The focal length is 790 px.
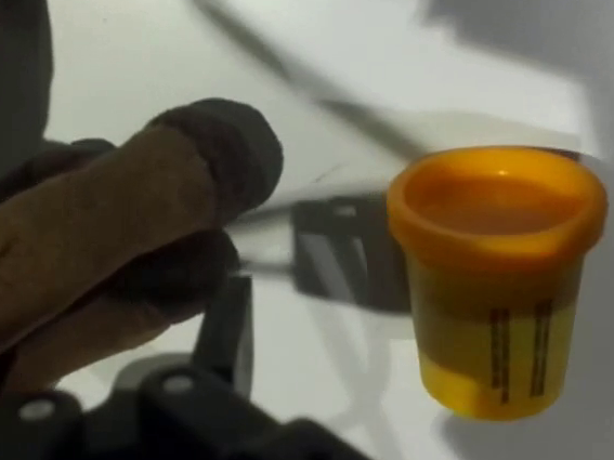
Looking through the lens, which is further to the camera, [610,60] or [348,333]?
[348,333]

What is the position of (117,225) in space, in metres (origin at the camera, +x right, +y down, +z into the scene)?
(-0.042, -0.001, 0.179)

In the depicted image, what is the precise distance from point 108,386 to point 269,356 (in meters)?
0.053

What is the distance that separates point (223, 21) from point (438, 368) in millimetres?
105

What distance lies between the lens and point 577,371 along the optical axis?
0.236 meters

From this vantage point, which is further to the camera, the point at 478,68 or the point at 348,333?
the point at 348,333

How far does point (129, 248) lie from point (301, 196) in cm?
5.8

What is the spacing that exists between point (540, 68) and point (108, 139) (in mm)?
119

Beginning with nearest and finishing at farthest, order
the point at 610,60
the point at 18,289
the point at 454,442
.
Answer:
the point at 18,289, the point at 610,60, the point at 454,442

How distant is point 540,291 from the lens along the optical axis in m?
0.177

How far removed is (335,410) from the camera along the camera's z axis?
9.84 inches

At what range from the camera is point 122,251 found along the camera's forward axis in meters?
0.182

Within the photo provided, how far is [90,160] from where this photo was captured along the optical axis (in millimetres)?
196

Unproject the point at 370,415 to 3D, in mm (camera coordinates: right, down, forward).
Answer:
(20, 57, 249)

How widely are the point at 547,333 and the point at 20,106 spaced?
0.500 ft

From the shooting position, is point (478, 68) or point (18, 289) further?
point (478, 68)

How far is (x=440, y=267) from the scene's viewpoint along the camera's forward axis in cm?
17.9

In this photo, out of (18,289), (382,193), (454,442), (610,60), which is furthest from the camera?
(454,442)

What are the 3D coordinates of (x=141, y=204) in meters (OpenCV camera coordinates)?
(-0.038, -0.006, 0.181)

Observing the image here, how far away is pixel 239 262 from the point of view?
233 mm

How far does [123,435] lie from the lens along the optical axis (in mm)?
113

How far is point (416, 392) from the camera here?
0.803ft

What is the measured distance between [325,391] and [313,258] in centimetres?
4.5
